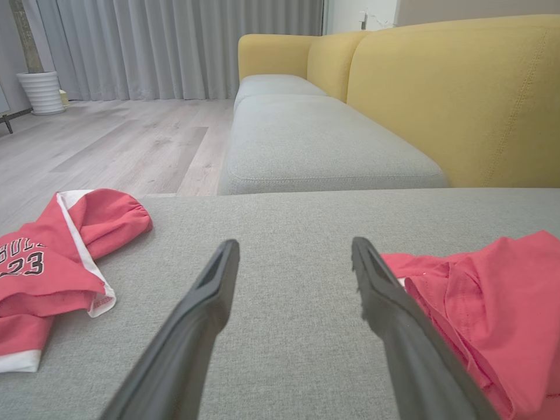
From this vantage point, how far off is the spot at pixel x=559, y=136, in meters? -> Estimated at 0.577 meters.
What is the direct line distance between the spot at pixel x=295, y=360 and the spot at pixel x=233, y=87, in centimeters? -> About 379.0 centimeters.
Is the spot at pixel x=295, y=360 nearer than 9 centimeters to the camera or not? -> no
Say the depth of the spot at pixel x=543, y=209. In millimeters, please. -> Estimated at 421 millimeters.
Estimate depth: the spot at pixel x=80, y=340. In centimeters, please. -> Somewhere near 23.5 centimeters.
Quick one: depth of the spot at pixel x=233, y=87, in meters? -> About 3.592 meters from the camera.
